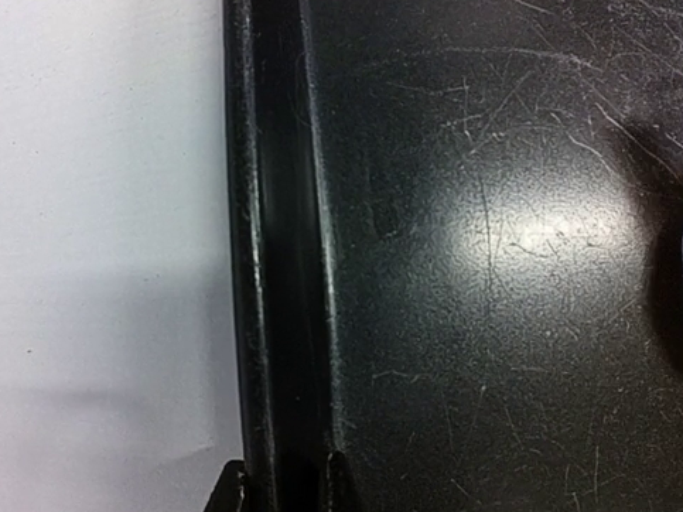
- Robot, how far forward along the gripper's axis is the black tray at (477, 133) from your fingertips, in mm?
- The black tray at (477, 133) is 42 mm ahead.
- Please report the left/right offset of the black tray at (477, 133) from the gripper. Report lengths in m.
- 0.045 m to the right.
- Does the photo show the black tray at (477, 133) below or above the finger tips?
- In the photo, the black tray at (477, 133) is above the finger tips.
